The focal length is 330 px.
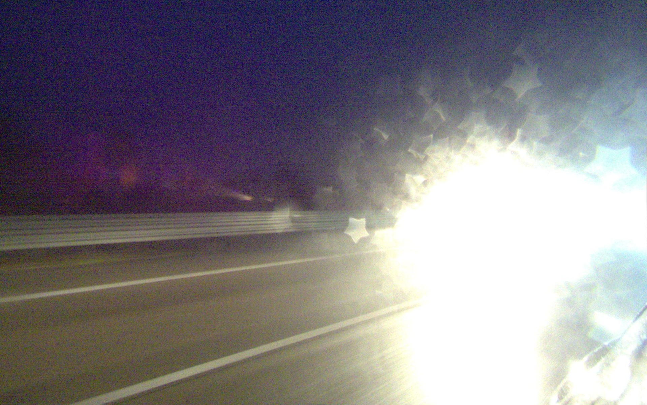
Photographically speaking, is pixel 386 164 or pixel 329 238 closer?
pixel 386 164

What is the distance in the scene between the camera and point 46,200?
46071 mm

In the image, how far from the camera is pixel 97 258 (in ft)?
26.9

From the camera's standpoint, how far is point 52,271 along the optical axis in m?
7.13

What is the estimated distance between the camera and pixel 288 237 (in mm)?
12140

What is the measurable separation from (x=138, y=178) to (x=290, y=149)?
58.8 m

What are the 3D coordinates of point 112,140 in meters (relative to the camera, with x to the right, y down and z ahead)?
(-31.04, -8.43, 50.26)

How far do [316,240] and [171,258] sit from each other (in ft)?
16.8

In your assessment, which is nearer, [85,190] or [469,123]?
[469,123]

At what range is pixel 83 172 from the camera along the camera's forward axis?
46.0 metres

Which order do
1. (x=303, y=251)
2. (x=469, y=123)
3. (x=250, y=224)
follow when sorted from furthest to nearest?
(x=250, y=224)
(x=303, y=251)
(x=469, y=123)

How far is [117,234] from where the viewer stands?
28.9ft

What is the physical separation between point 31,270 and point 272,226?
6.47m

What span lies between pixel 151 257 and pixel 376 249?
6.34m

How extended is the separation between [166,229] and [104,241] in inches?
59.5

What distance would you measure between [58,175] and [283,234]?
5550cm

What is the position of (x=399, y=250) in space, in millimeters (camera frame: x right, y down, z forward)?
(2432, 1512, 10125)

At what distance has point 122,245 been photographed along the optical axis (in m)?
10.4

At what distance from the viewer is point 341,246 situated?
35.6ft

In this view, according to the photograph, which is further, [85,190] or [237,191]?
[237,191]

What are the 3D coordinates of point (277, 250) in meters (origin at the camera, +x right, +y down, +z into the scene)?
(-1.22, 1.47, 9.82)

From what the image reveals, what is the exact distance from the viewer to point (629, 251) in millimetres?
10017

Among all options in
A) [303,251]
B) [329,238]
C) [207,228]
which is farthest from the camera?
[329,238]
